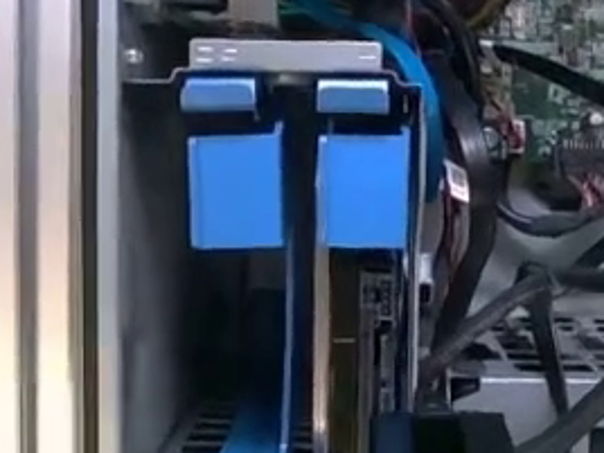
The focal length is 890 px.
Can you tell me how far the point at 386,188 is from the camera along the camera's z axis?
204mm

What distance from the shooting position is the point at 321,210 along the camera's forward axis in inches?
8.12

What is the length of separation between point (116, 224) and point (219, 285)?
140 mm

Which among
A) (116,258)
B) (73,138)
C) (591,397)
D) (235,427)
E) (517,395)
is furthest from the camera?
(73,138)

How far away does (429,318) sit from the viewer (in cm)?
26.3

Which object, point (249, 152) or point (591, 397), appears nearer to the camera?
point (249, 152)

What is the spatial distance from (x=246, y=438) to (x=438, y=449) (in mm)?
132

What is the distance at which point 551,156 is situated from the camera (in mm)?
334

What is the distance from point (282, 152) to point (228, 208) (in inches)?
0.71

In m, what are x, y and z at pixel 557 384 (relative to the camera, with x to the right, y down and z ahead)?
(0.076, 0.047, 0.262)

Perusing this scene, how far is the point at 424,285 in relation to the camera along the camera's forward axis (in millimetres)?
258

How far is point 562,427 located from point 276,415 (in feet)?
0.32

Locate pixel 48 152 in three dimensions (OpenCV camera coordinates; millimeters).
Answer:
(-102, -30, 366)

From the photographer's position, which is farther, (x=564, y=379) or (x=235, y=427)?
(x=235, y=427)

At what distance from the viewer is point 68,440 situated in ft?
1.24

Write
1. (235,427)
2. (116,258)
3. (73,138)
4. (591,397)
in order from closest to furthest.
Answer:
(116,258), (591,397), (235,427), (73,138)

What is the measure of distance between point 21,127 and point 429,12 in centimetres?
18.5

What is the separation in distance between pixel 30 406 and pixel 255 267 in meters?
0.11

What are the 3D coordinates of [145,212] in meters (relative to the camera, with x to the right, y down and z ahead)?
(-0.039, -0.004, 0.229)

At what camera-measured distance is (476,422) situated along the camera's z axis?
0.16 meters

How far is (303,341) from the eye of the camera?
247 millimetres

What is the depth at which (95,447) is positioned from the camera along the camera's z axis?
204 mm
